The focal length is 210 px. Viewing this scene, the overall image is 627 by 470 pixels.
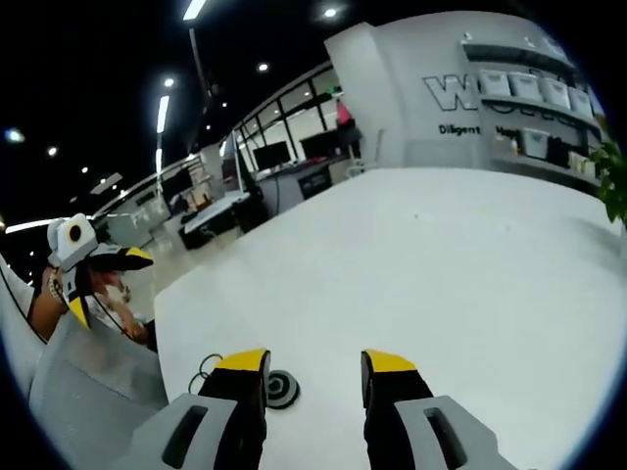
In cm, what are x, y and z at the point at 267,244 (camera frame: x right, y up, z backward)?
(-12.8, 1.3, -53.9)

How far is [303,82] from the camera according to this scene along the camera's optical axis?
9.399 ft

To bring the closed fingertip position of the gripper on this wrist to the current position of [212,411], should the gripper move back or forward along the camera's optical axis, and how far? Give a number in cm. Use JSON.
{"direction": "back", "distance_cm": 7.8}

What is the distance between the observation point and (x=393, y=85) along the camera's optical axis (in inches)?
63.29

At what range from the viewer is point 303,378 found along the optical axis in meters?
0.19

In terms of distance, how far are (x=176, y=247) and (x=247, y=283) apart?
3847 mm

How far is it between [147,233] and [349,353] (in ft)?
18.05

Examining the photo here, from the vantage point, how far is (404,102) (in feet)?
5.52

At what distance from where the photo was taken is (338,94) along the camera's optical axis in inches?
105.12

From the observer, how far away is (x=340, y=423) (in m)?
0.14

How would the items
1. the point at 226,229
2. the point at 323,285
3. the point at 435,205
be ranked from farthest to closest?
the point at 226,229 → the point at 435,205 → the point at 323,285

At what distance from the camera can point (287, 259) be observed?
0.43 metres

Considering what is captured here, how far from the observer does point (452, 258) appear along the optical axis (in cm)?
28.6

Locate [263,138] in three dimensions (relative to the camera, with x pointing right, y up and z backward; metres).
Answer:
(-1.226, 2.558, -4.182)

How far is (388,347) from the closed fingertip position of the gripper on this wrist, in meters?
0.11

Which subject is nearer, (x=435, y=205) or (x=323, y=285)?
(x=323, y=285)

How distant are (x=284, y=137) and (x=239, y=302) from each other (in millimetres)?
4303

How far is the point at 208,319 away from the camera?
0.32 m

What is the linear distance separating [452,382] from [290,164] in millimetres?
3025

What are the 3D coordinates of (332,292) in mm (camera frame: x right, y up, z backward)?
(25, -65, -307)

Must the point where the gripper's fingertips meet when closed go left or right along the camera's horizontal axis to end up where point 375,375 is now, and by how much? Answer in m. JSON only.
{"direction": "right", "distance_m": 0.021}

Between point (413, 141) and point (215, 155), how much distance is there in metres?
5.17

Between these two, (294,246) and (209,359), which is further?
(294,246)

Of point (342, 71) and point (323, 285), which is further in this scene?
point (342, 71)

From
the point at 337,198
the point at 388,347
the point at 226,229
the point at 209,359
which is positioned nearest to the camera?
the point at 388,347

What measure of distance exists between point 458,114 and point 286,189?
2193mm

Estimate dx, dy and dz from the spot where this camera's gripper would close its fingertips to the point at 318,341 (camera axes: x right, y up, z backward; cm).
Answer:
(-0.1, -4.9, -10.7)
